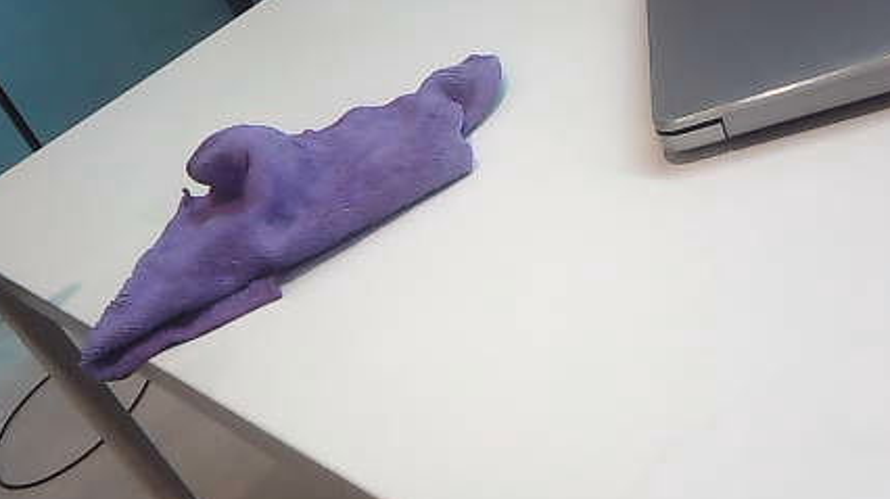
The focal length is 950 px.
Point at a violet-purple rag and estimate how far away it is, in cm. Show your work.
Location: (291, 195)
Edge pixels: (104, 309), (490, 55)
Size in the image = sqrt((490 - 104)**2 + (309 - 55)**2) = 462 px
True size ~ 25.9 cm
Distance = focal length * true size / size in the image = 950 * 25.9 / 462 = 53.3 cm
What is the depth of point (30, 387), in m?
2.271
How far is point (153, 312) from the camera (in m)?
0.472
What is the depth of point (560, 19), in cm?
60.4
